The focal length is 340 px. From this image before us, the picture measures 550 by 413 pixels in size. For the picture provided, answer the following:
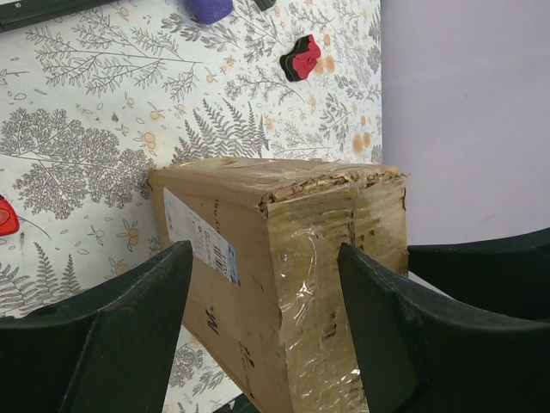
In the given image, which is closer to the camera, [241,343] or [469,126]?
[241,343]

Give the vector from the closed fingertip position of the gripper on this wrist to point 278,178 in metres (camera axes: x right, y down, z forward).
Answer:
(0.007, -0.035, 0.033)

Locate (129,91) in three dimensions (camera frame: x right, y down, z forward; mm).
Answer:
(-133, -113, 321)

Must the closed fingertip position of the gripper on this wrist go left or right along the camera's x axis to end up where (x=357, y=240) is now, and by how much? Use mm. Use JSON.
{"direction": "right", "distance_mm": 53}

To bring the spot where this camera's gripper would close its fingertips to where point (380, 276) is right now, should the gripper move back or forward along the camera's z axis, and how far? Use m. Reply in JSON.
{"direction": "back", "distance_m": 0.047}

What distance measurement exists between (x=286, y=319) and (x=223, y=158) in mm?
221

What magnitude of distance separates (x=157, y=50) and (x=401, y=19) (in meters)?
0.617

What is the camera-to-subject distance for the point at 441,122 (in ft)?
2.277

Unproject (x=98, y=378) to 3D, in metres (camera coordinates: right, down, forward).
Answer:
(-0.036, 0.035, 0.070)

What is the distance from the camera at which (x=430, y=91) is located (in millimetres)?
704

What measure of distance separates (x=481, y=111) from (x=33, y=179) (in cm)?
72.9

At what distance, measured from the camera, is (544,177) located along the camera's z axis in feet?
1.941

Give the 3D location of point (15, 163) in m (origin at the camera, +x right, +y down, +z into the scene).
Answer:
(-0.195, -0.035, 0.257)

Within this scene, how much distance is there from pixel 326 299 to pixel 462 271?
9.1cm

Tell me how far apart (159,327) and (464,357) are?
86mm

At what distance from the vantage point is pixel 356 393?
0.210 m

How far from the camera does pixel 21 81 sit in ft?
0.846

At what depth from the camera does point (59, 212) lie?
0.280 meters

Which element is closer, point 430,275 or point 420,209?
point 430,275

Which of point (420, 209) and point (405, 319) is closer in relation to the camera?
point (405, 319)

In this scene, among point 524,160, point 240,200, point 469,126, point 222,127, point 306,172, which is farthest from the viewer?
point 469,126

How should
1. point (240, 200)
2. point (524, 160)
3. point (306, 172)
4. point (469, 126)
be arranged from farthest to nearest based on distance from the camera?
point (469, 126)
point (524, 160)
point (306, 172)
point (240, 200)

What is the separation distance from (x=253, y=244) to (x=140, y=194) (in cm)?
20.5

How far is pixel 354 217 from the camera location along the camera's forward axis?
0.619ft

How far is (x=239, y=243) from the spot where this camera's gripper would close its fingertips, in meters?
0.035

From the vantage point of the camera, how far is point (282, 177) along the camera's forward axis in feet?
0.604

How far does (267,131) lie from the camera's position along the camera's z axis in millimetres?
464
